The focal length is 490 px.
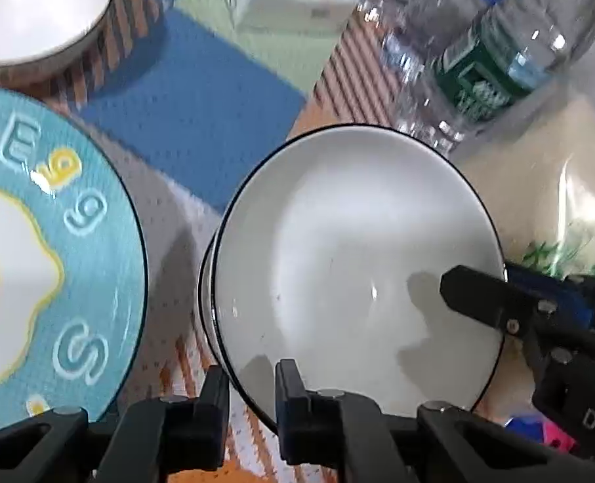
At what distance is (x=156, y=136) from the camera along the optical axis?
29.4cm

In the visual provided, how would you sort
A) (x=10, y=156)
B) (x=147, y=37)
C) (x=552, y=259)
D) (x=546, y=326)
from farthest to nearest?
(x=147, y=37)
(x=552, y=259)
(x=10, y=156)
(x=546, y=326)

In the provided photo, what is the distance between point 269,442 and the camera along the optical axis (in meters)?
0.269

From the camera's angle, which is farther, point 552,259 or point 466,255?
point 552,259

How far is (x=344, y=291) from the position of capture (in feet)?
0.625

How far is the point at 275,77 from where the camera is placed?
34.9 centimetres

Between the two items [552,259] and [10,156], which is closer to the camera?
[10,156]

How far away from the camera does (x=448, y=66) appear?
12.60 inches

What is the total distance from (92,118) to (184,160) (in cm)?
6.5

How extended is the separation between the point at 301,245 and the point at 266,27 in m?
0.235

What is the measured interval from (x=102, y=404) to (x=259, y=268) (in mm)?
97

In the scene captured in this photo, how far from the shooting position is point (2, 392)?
0.637ft

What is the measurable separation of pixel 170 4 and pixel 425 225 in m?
0.260

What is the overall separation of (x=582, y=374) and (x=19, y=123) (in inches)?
10.33

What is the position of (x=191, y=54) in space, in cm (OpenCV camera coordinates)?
(-7.2, -13.3, 32.4)

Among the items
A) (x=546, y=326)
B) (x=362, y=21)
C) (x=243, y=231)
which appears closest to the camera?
(x=546, y=326)

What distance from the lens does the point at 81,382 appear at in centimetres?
20.5

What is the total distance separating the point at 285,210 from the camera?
18.5 centimetres

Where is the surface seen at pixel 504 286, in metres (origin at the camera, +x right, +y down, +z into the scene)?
(0.076, 0.016, 0.169)

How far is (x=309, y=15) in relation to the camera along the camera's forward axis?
352 millimetres

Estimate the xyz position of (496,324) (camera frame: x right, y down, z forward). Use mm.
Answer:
(76, 30, 173)

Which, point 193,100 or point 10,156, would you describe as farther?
point 193,100

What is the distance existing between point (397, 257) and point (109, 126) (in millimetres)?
193
